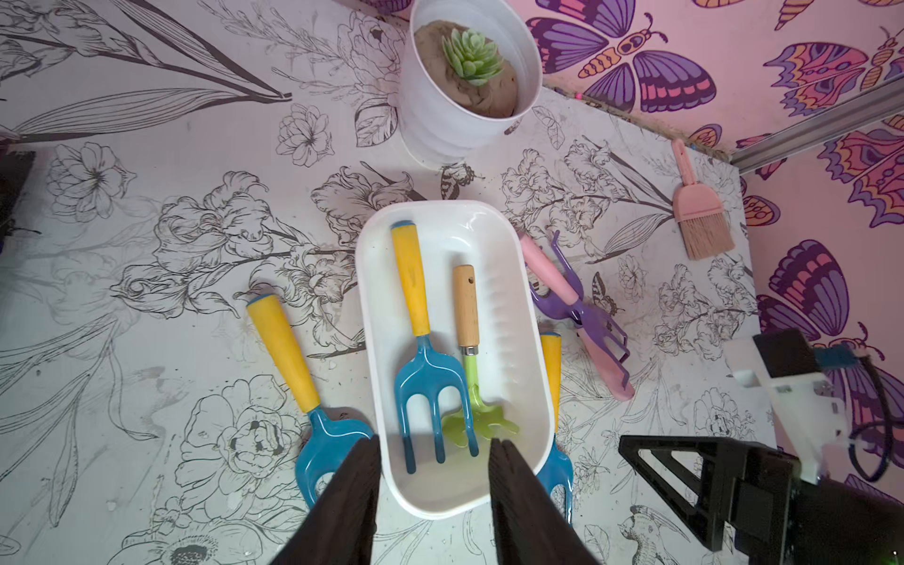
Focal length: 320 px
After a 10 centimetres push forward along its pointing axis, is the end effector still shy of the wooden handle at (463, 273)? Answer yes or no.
yes

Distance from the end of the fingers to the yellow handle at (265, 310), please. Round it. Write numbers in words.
twenty-three centimetres

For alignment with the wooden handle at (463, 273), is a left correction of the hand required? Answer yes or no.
no

